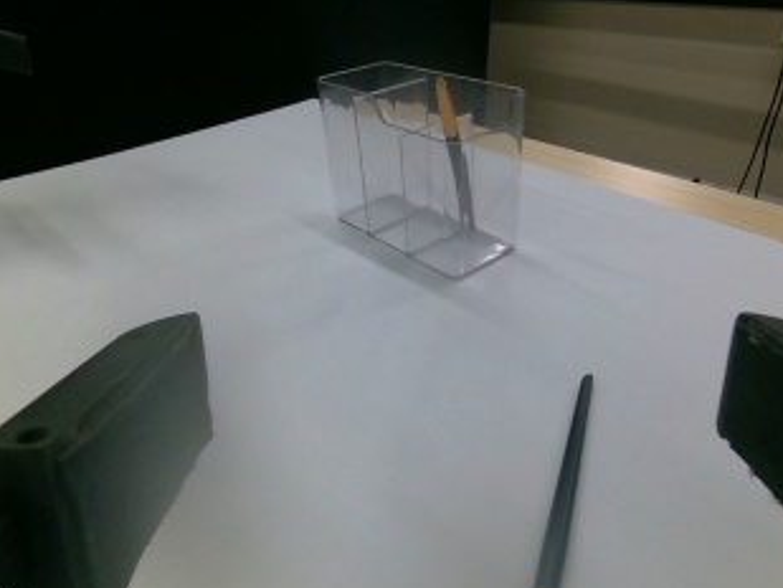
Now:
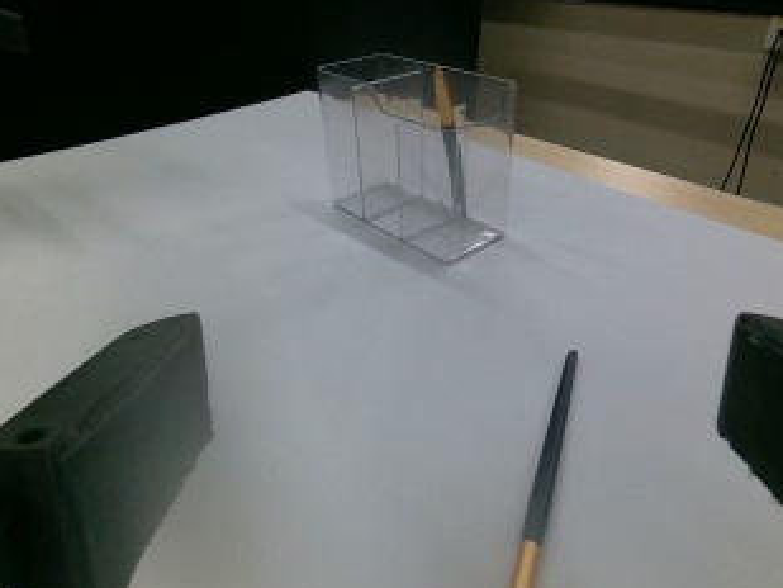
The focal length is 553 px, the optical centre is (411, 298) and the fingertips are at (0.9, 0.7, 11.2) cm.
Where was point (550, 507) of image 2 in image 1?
[572, 514]
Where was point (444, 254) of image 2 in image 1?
[452, 269]
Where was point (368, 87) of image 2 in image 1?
[370, 97]
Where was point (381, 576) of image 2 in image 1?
out of view
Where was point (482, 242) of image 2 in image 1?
[492, 255]
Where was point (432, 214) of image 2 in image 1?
[438, 227]
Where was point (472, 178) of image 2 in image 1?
[480, 189]
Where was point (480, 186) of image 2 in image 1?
[488, 196]
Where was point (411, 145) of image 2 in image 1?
[416, 156]
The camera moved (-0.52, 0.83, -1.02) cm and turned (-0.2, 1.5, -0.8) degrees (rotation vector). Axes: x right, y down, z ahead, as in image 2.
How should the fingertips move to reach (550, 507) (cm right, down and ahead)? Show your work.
In image 1: (572, 514)
Lens distortion: small
Corrected for the turn = (572, 514) rotated by (0.2, -1.5, 0.8) degrees = (553, 512)
Disparity in y = 512 - 507 = 5 px, too small to triangulate
Depth ≈ 20.2 cm
Right of the camera = (x - centre x) × depth / focal length = (550 - 411) × 20.2 / 553 = 5.1 cm
Down from the camera = (y - centre y) × depth / focal length = (507 - 298) × 20.2 / 553 = 7.6 cm
From the fingertips = (right, down, depth) - fingertips = (5.1, 7.6, 20.2) - (0.9, 0.7, 11.2) = (4.2, 6.9, 9.0) cm
Between the fingers? no
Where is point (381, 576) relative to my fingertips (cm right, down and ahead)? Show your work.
In image 1: out of view, so can't triangulate
Depth ≈ 18.2 cm
Right of the camera = (x - centre x) × depth / focal length = (381 - 411) × 18.2 / 553 = -1.0 cm
Down from the camera = (y - centre y) × depth / focal length = (576 - 298) × 18.2 / 553 = 9.1 cm
From the fingertips = (right, down, depth) - fingertips = (-1.0, 9.1, 18.2) - (0.9, 0.7, 11.2) = (-1.9, 8.4, 7.0) cm
Between the fingers? no
